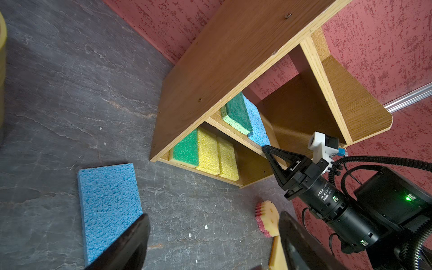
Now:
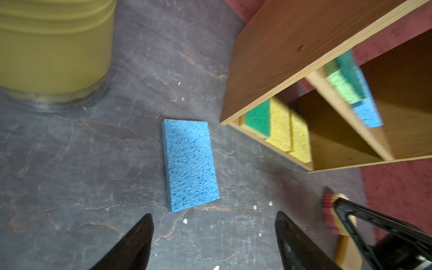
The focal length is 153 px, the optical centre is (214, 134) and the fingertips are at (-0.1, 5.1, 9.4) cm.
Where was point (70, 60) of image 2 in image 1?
out of view
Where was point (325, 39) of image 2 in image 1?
[212, 96]
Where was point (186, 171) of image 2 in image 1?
[108, 219]
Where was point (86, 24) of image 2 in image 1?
out of view
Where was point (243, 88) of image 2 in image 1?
[167, 127]
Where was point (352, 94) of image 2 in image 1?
[243, 129]
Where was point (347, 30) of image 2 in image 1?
[225, 88]
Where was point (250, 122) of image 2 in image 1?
[178, 155]
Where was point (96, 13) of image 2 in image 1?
out of view
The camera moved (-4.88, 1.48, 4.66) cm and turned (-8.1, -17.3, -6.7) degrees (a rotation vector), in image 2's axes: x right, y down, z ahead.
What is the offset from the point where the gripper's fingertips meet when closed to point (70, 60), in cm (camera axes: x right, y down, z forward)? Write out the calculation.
Match in image 1: out of view, so can't triangulate
Depth ≈ 11.7 cm
Right of the camera ≈ -11.1 cm
Down from the camera ≈ -5.3 cm
From the fingertips = (right, down, depth) - fingertips = (-11.1, -5.3, 11.7) - (-0.1, 5.1, 9.4) = (-11.0, -10.4, 2.3) cm
Would closing now pinch that exact spot? no
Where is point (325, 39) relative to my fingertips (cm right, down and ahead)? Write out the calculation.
Match in image 1: (212, 96)
Lens distortion: small
With the camera's turn undone = (212, 96) rotated by (8.1, 17.3, 6.7) degrees = (267, 72)
Disparity in x = 267 - 325 = -58 px
Pixels from centre = 267 - 214 = 53 px
Depth = (focal length * move right - pixels from centre * move ahead) / disparity = (153 * (-4.88) - 53 * 4.66) / (-58) = (-746.64 - 246.98) / (-58) = -993.62 / (-58) = 17.1 cm
Right of the camera ≈ 12.6 cm
Down from the camera ≈ -9.9 cm
From the fingertips = (right, down, depth) - fingertips = (12.6, -9.9, 17.1) - (-0.1, 5.1, 9.4) = (12.7, -15.0, 7.7) cm
Would closing now pinch that exact spot? no
